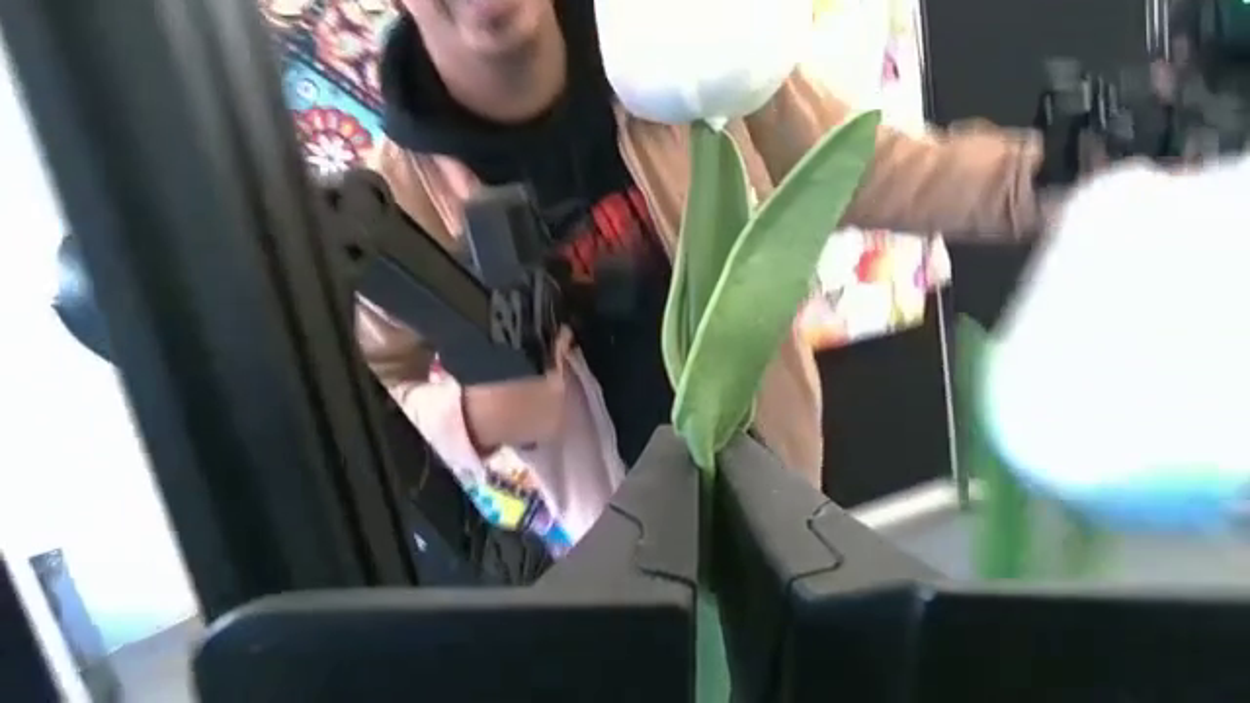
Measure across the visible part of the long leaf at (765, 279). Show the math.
True span ≈ 1.4 cm
Opposite edges: (726, 261), (806, 298)
Span in the image = √((806 - 726)² + (298 - 261)²) = 88 px
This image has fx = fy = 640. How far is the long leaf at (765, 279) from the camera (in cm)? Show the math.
Depth = focal length · true span / span in the image = 640 · 1.4 / 88 = 10.2 cm
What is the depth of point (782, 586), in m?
0.06
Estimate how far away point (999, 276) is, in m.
2.04
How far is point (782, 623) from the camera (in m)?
0.06
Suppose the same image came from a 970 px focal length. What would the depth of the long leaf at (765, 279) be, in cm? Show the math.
Depth = focal length · true span / span in the image = 970 · 1.4 / 88 = 15.4 cm
